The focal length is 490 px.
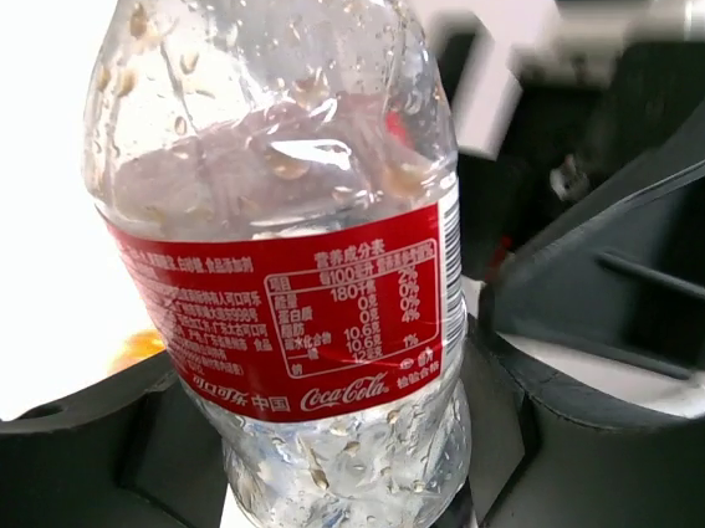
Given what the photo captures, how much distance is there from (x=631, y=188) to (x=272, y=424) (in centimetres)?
9.5

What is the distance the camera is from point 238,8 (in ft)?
0.241

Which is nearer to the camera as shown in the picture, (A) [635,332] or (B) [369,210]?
(B) [369,210]

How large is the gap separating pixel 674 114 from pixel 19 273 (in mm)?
434

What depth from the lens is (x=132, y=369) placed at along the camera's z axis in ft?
0.325

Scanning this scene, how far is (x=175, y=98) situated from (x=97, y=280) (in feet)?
1.325

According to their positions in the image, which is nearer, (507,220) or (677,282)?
(677,282)

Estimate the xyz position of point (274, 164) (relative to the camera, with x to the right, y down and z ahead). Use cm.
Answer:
(-1.1, -1.5, 7.2)

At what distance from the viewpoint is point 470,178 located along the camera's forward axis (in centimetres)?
20.1

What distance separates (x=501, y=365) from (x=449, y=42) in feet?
0.529

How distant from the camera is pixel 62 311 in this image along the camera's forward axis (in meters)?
0.394

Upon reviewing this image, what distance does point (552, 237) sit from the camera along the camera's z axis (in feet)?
0.340

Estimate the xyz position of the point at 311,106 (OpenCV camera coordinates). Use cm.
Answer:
(-0.6, -2.4, 7.4)

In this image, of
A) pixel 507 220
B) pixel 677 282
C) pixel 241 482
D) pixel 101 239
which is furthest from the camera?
pixel 101 239

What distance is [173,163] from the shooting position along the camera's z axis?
0.236 ft

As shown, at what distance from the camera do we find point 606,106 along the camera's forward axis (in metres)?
0.165

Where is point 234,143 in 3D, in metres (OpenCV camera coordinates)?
(-0.017, -0.018, 0.072)

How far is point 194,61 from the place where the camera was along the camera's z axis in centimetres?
7.2

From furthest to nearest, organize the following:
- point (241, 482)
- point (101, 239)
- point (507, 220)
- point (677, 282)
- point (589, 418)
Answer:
point (101, 239), point (507, 220), point (677, 282), point (241, 482), point (589, 418)

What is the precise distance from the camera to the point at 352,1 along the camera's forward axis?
75mm

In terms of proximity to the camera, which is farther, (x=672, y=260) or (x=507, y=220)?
(x=507, y=220)

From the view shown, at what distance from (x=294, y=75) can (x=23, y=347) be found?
1.262ft

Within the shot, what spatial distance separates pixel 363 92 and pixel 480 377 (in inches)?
2.61
